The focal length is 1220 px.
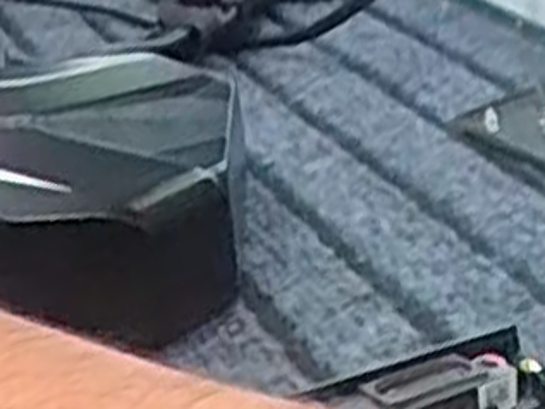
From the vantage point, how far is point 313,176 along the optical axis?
41.8 cm

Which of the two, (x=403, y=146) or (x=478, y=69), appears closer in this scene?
(x=403, y=146)

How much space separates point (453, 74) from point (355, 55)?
0.045 meters

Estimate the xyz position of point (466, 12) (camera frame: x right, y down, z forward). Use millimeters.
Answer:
(81, -80, 527)

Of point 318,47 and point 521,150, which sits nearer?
point 521,150

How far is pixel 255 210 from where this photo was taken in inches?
15.99

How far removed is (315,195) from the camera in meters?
0.406

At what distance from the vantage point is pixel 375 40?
0.512 m

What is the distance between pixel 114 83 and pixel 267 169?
2.81 inches

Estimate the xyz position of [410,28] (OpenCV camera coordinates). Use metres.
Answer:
(0.056, -0.073, 0.515)

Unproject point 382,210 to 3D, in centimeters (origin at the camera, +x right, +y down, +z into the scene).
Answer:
(3.4, 0.2, 39.2)

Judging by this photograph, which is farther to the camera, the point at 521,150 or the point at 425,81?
the point at 425,81

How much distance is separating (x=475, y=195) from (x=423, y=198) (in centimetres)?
1.6

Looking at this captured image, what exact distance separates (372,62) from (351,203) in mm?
112

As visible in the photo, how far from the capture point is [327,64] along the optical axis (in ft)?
1.627

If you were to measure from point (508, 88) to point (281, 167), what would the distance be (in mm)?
95

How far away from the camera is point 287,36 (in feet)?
1.680

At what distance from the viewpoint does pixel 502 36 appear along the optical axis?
50.5cm

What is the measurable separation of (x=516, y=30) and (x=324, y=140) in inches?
4.59

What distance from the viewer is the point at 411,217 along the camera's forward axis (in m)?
0.386

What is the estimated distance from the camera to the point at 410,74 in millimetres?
481
